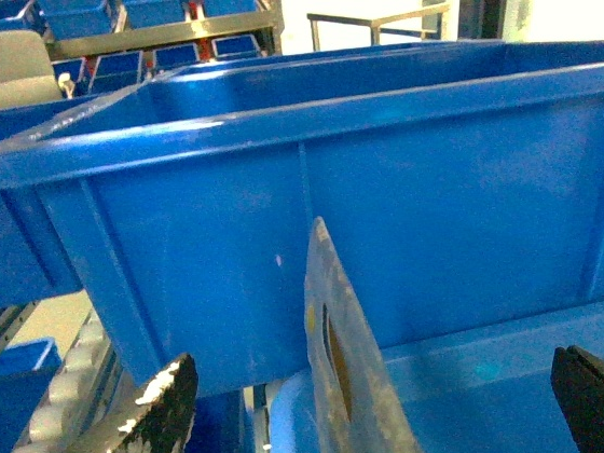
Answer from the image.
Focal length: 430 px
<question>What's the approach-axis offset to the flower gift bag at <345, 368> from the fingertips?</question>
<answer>About 1.3 centimeters, forward only.</answer>
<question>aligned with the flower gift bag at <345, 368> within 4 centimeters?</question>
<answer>yep</answer>
